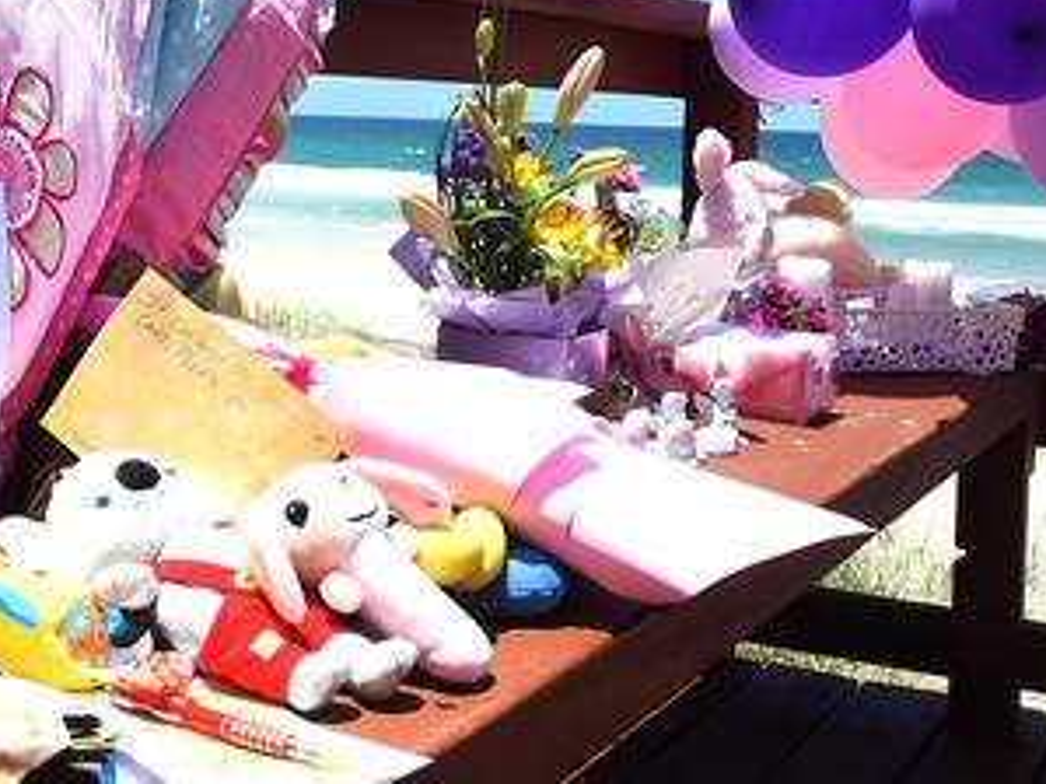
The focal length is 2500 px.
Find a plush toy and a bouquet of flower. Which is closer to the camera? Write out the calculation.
Plush toy: pixel (260, 631), depth ~ 152.8 cm
Bouquet of flower: pixel (523, 229), depth ~ 230.9 cm
Compare the depths: 152.8 < 230.9
Answer: plush toy
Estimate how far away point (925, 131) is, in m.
3.125
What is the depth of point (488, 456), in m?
1.767
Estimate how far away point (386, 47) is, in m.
2.706
